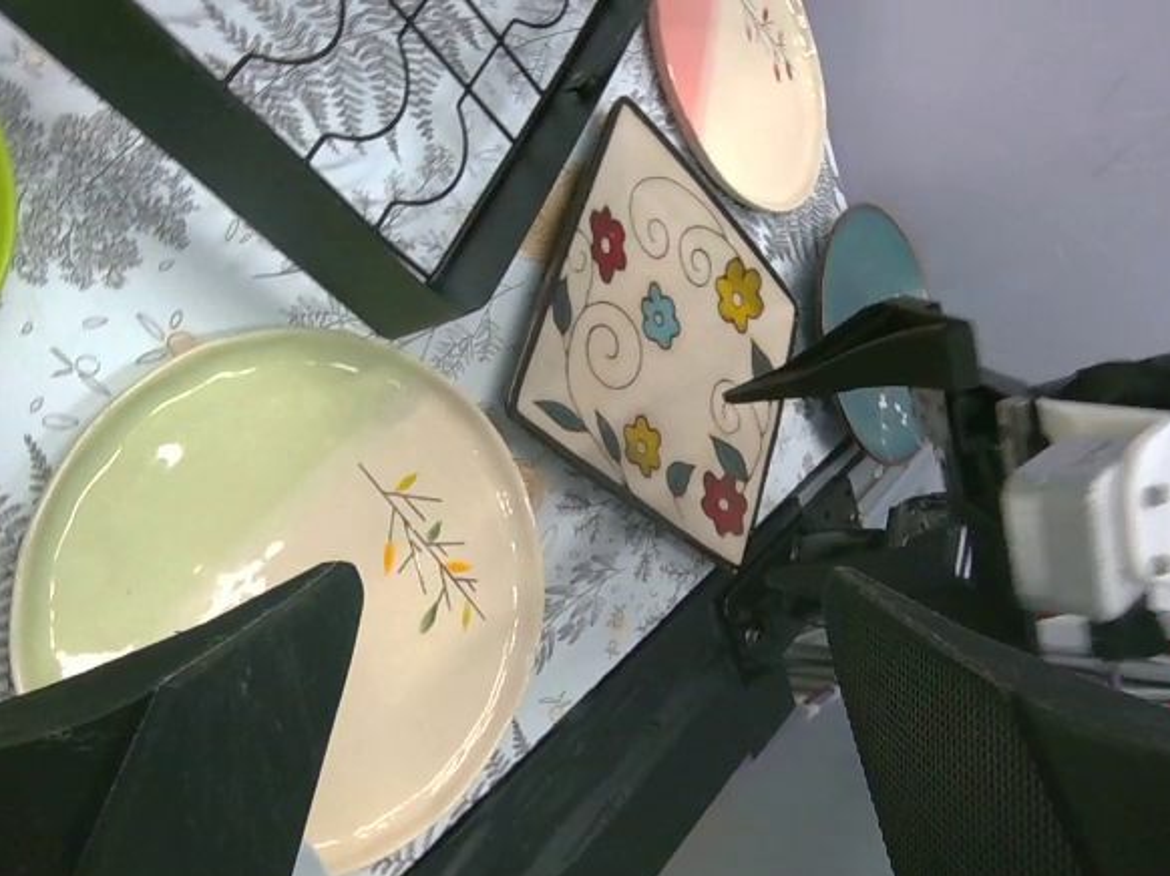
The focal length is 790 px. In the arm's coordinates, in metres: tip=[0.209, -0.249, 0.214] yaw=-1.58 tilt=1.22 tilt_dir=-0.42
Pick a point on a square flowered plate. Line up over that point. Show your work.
Square flowered plate: at (660, 312)
Where the gripper would land: (195, 595)
Error right in the picture ≈ 0.243 m
Error up in the picture ≈ 0.172 m
Picture right, in the arm's axes = (cos(yaw), sin(yaw)) = (cos(-1.58), sin(-1.58)) = (-0.009, -1.000)
Picture up, in the arm's axes = (-sin(yaw), cos(yaw)) = (1.000, -0.009)
Move = error right × picture right + error up × picture up = 0.243 × (-0.009, -1.000) + 0.172 × (1.000, -0.009) = (0.170, -0.245) m
New position = tip + move = (0.209, -0.249) + (0.170, -0.245) = (0.379, -0.494) m
Distance to move = √(0.170² + (-0.245)²) = 0.298 m
Already lined up (within 0.02 m)? 0.298 ≥ 0.02, so no
